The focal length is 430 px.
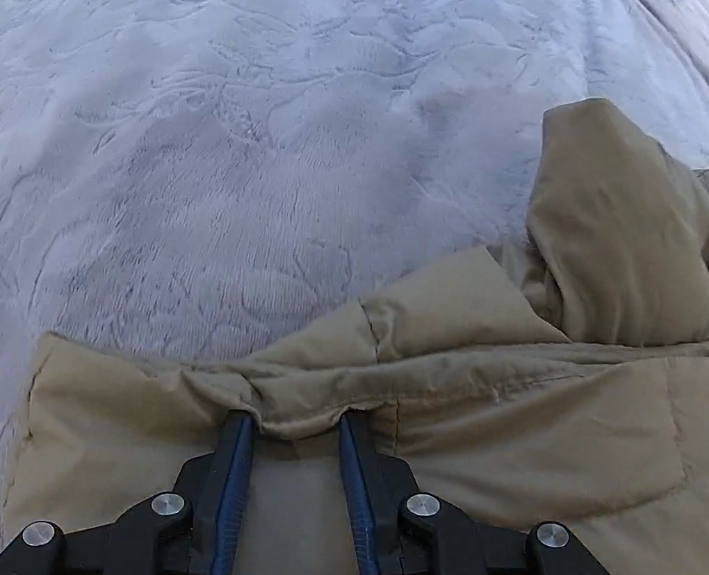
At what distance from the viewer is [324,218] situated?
149 millimetres

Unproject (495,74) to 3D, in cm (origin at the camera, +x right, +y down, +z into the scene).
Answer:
(7.9, -11.3, 20.3)

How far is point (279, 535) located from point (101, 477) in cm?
4.5

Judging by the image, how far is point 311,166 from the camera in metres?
0.155

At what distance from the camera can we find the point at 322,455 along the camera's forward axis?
10.2cm

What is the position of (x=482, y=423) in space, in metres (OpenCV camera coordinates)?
(0.034, 0.035, 0.105)

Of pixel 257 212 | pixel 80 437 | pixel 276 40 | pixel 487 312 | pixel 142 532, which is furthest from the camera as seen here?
pixel 276 40

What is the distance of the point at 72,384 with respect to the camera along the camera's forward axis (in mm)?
90

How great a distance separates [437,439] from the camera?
0.344 ft

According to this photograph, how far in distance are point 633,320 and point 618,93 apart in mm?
200

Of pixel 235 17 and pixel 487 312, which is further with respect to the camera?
pixel 235 17

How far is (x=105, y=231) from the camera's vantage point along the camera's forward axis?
129 millimetres

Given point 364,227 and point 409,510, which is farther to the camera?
point 364,227

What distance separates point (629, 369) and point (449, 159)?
108mm

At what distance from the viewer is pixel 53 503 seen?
7.6cm

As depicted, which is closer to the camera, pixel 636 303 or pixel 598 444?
pixel 598 444

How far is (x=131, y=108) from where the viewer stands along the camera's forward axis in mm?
147

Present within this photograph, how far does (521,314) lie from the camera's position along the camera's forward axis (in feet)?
0.401

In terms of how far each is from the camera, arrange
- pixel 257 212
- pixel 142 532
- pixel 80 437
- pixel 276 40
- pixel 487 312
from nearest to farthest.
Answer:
pixel 142 532, pixel 80 437, pixel 487 312, pixel 257 212, pixel 276 40

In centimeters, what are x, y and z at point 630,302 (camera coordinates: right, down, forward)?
(9.6, 0.4, 12.7)

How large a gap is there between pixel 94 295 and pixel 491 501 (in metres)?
0.134

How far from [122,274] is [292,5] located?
16.2 centimetres

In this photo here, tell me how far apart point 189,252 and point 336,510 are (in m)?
0.091
